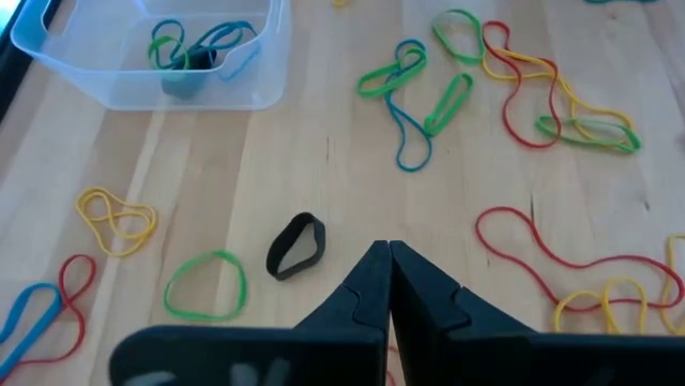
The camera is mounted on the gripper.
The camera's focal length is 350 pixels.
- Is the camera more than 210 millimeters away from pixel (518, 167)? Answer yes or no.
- Yes.
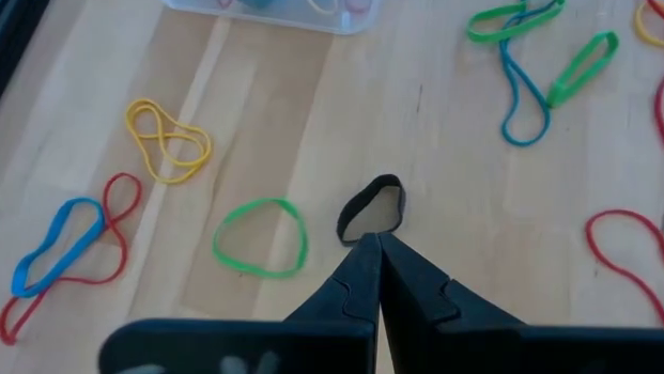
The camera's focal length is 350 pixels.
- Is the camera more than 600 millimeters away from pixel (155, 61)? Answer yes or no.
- No.
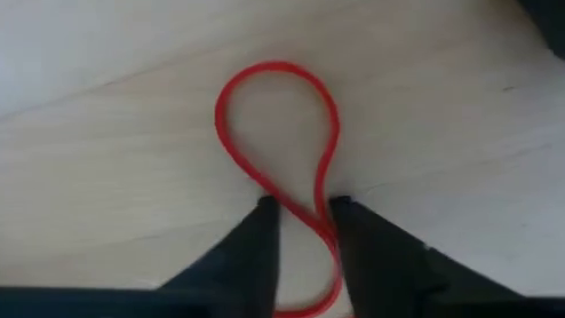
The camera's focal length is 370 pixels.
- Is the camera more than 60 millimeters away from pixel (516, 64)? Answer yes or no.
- Yes.
